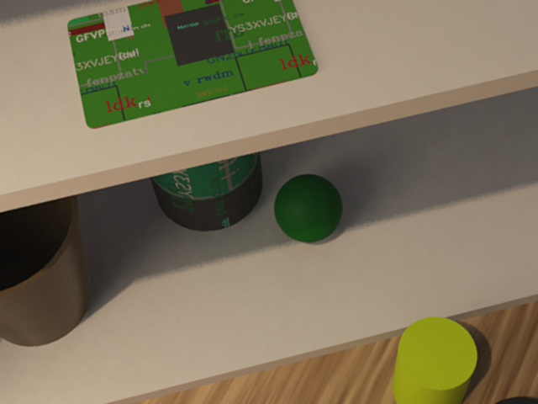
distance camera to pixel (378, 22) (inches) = 13
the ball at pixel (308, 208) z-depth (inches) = 20
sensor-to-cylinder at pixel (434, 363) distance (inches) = 17
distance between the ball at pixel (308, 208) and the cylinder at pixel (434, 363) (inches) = 4
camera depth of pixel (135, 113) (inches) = 13
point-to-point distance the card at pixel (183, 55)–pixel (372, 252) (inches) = 9
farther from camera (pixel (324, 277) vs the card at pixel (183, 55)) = pixel (324, 277)
